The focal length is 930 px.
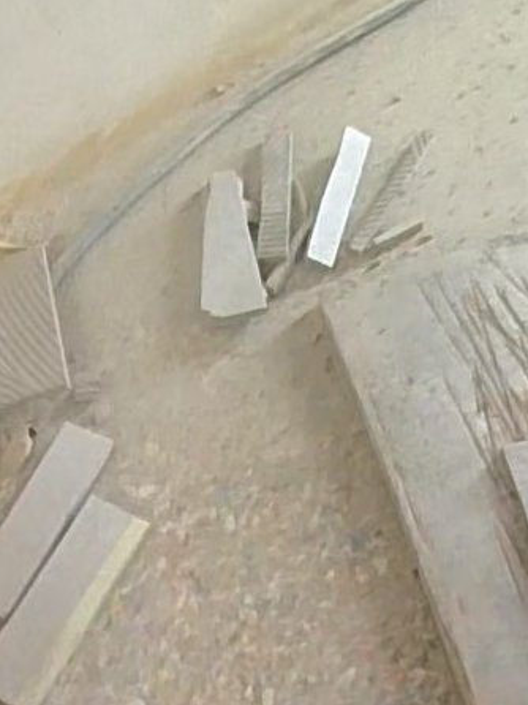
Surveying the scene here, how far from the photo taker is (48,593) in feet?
2.14

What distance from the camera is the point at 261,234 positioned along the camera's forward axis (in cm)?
79.9

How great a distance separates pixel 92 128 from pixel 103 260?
0.12m

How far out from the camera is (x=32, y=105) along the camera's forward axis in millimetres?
773

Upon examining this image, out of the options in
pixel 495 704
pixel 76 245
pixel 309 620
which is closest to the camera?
pixel 495 704

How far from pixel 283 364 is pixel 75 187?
27.0cm

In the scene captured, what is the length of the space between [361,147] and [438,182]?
0.08 meters

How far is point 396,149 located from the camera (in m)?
0.85

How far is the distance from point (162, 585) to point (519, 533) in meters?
0.25

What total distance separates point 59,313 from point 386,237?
0.927ft

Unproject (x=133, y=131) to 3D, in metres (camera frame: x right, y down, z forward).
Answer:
(-0.118, -0.200, 0.856)

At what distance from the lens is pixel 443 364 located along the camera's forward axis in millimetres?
711

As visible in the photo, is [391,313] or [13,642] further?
[391,313]

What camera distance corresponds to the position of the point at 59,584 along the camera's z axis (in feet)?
2.14

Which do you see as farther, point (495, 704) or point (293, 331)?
point (293, 331)

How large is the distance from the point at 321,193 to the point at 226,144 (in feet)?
0.35

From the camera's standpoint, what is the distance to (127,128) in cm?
85.0

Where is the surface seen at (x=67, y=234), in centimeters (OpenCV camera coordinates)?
(-17.3, -10.3, 82.8)

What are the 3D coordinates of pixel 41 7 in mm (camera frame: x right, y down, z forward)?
(-172, -267, 735)

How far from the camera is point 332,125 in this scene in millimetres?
872

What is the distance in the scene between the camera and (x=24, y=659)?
2.069 ft

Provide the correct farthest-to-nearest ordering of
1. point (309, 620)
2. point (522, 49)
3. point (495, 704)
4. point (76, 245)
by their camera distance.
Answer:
point (522, 49)
point (76, 245)
point (309, 620)
point (495, 704)

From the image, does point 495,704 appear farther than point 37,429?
No
